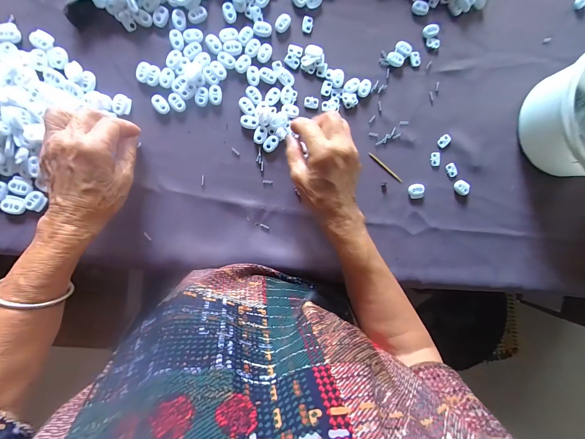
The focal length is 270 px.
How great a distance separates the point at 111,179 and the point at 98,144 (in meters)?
0.03

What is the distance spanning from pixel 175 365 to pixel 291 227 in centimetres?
20.3

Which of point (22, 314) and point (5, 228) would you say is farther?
point (5, 228)

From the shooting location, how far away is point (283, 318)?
271 mm

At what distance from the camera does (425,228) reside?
383mm

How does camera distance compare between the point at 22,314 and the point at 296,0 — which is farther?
the point at 296,0

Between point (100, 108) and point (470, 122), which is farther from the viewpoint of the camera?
point (470, 122)

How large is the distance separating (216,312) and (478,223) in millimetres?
361

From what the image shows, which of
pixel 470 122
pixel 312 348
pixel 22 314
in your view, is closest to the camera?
pixel 312 348

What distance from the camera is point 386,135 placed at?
36.8 centimetres

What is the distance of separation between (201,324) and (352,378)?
123mm

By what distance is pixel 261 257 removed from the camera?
34.8 cm

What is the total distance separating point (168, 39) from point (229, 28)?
0.07 meters

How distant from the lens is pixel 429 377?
0.26 metres

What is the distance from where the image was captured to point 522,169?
40.0 cm

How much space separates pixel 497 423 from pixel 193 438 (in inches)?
8.72

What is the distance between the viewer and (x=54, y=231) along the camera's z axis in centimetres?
24.4

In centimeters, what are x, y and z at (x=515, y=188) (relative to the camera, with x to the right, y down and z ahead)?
(32.0, -4.4, 39.5)

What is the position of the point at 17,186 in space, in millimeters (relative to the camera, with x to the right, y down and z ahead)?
(-304, -36, 303)

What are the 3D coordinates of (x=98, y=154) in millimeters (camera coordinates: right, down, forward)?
(-177, -59, 250)

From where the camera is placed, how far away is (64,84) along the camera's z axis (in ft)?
1.00

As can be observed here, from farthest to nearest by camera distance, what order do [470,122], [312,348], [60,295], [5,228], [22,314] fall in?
[470,122] → [5,228] → [60,295] → [22,314] → [312,348]

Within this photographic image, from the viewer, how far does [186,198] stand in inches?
13.12
